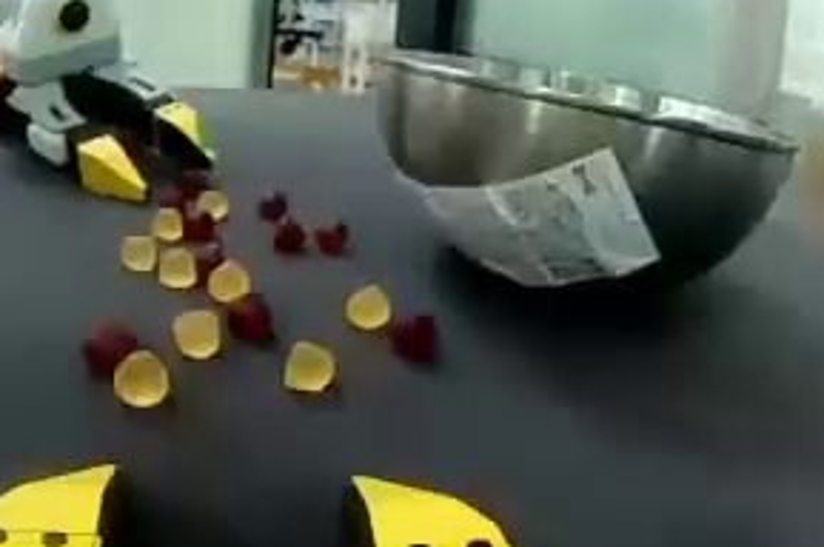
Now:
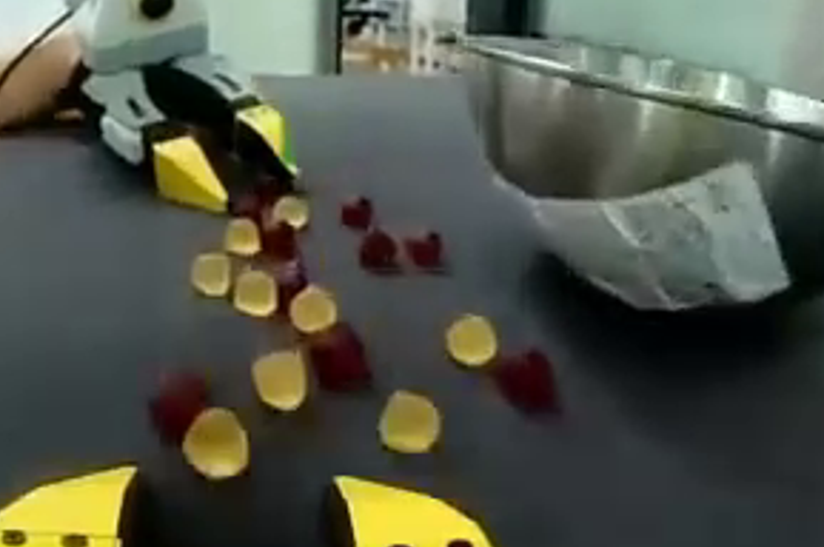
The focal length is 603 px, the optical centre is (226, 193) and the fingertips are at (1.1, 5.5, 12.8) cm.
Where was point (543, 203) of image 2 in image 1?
[434, 191]
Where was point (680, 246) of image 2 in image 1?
[555, 225]
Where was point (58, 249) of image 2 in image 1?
out of view
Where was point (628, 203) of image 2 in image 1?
[508, 188]
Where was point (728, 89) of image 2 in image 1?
[624, 97]
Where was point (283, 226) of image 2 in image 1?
[205, 216]
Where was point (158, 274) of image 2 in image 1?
[87, 257]
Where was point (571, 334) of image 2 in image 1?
[465, 308]
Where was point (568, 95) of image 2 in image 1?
[465, 98]
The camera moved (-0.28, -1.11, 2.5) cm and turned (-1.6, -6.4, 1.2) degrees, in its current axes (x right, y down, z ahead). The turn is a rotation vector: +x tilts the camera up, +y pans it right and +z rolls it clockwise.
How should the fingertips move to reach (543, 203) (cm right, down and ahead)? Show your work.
Same point in image 1: (434, 191)
Lens distortion: significant, but it mostly cancels in the depth
With the camera's turn undone = (434, 191) rotated by (1.6, 6.4, -1.2) degrees = (513, 168)
Shift in y = 168 - 203 = -35 px
Pixels from centre = 168 - 193 = -25 px
Depth = (focal length * move down - pixels from centre * move ahead) / shift = (603 * (-1.11) - (-25) * 2.5) / (-35) = (-669.33 - (-62.5)) / (-35) = -606.83 / (-35) = 17.3 cm
Right of the camera ≈ 10.1 cm
Down from the camera ≈ 0.3 cm
From the fingertips = (right, down, depth) - fingertips = (10.1, 0.3, 17.3) - (1.1, 5.5, 12.8) = (9.0, -5.2, 4.5) cm
Would closing now pinch that exact spot? no
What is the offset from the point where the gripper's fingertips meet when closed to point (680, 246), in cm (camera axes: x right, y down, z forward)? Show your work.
Same point in image 1: (555, 225)
Lens distortion: too large to triangulate
Depth by eye ≈ 13.3 cm
Right of the camera ≈ 12.7 cm
Down from the camera ≈ 1.5 cm
From the fingertips = (right, down, depth) - fingertips = (12.7, 1.5, 13.3) - (1.1, 5.5, 12.8) = (11.6, -4.0, 0.5) cm
Would closing now pinch that exact spot? no
